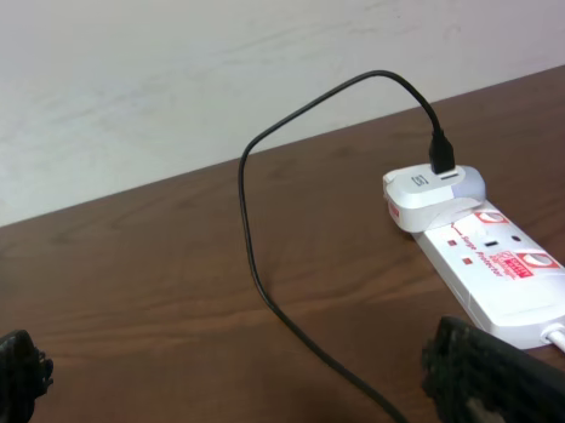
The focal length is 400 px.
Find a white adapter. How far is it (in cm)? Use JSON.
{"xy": [431, 199], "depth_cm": 30.1}
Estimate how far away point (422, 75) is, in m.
0.53
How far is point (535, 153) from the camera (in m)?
0.39
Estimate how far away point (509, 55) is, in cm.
51.6
